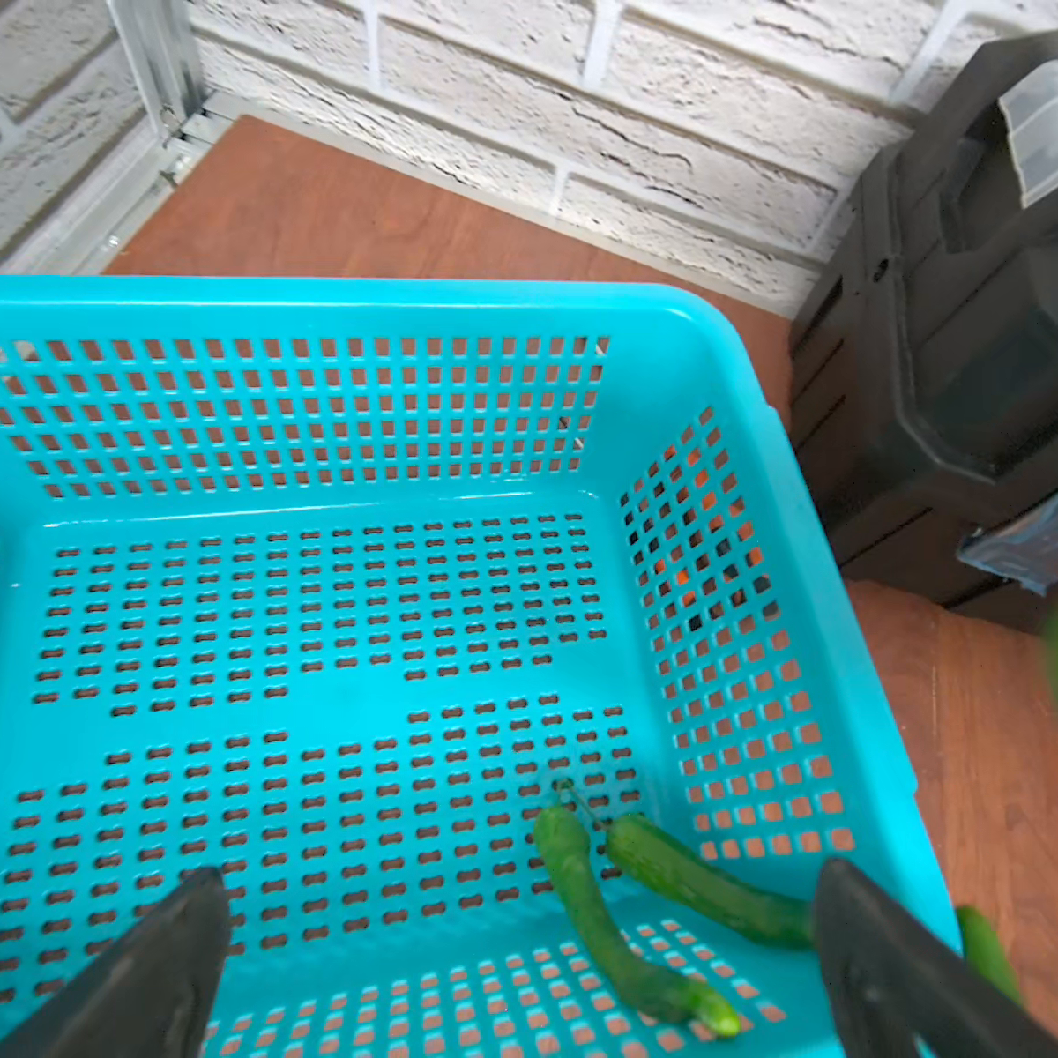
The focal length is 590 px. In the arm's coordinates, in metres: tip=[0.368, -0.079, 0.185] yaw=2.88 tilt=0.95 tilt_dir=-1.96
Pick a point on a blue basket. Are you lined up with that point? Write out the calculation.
Blue basket: at (172, 575)
Spot straight below the gripper: (457, 872)
Offset right in the picture ≈ -0.138 m
Offset up in the picture ≈ 0.115 m
Picture right, in the arm's axes = (cos(yaw), sin(yaw)) = (cos(2.88), sin(2.88)) = (-0.966, 0.259)
Picture up, in the arm's axes = (-sin(yaw), cos(yaw)) = (-0.259, -0.966)
Move = offset right * picture right + offset up * picture up = -0.138 * (-0.966, 0.259) + 0.115 * (-0.259, -0.966) = (0.104, -0.147) m
New position = tip + move = (0.368, -0.079) + (0.104, -0.147) = (0.472, -0.226) m
Length of the move = sqrt(0.104^2 + (-0.147)^2) = 0.180 m
Lined up (within 0.02 m)? 0.180 >= 0.02, so no
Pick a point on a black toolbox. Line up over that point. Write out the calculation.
Black toolbox: at (1007, 354)
Spot straight below the gripper: (457, 872)
Offset right in the picture ≈ 0.175 m
Offset up in the picture ≈ 0.150 m
Picture right, in the arm's axes = (cos(yaw), sin(yaw)) = (cos(2.88), sin(2.88)) = (-0.966, 0.259)
Picture up, in the arm's axes = (-sin(yaw), cos(yaw)) = (-0.259, -0.966)
Move = offset right * picture right + offset up * picture up = 0.175 * (-0.966, 0.259) + 0.150 * (-0.259, -0.966) = (-0.208, -0.100) m
New position = tip + move = (0.368, -0.079) + (-0.208, -0.100) = (0.160, -0.179) m
Length of the move = sqrt((-0.208)^2 + (-0.100)^2) = 0.231 m
Lined up before moving (within 0.02 m)? 0.231 >= 0.02, so no
